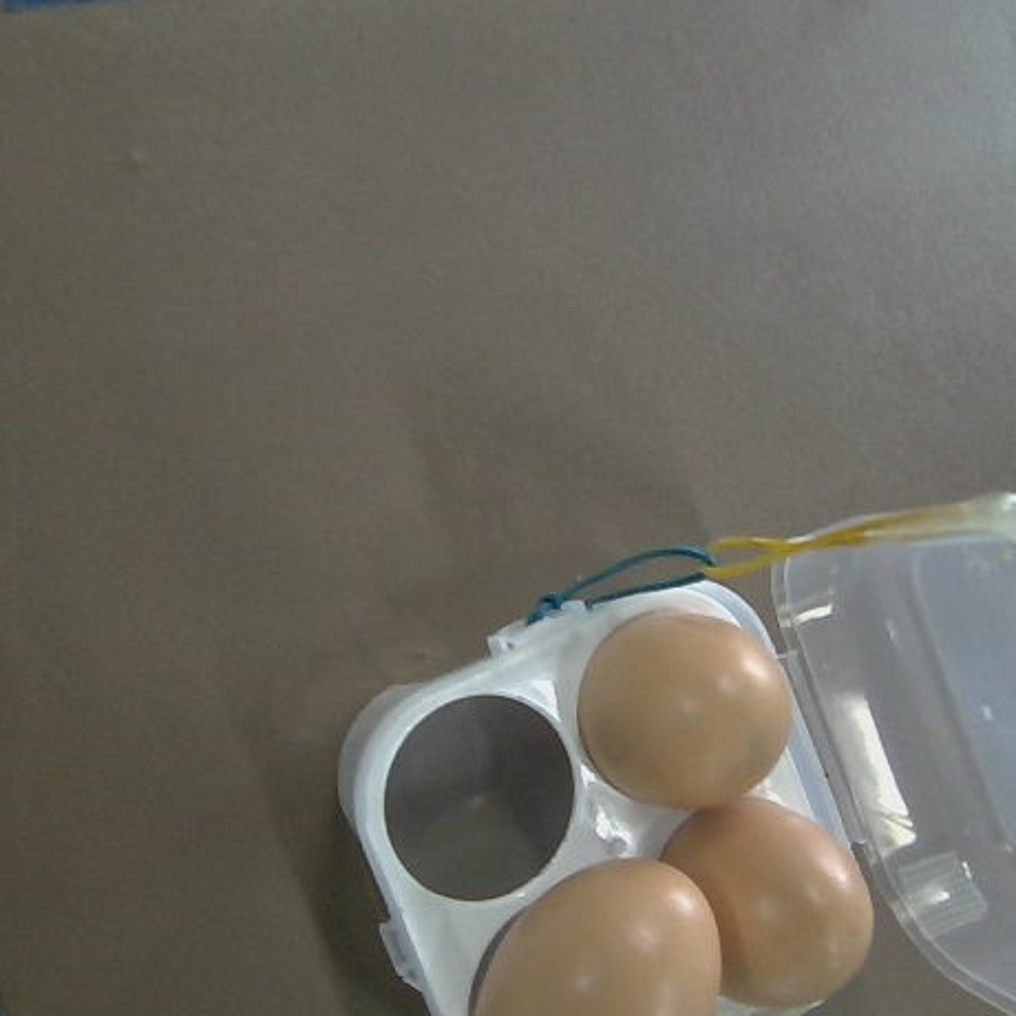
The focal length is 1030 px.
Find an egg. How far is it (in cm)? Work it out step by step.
Location: (610, 964)
Edge pixels: (493, 955), (718, 955)
Size in the image = 718 - 493 = 225 px
True size: about 4.4 cm
Depth = focal length * true size / size in the image = 1030 * 4.4 / 225 = 20.1 cm
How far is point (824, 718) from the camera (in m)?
0.24
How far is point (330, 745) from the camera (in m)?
0.23
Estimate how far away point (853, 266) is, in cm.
30.3
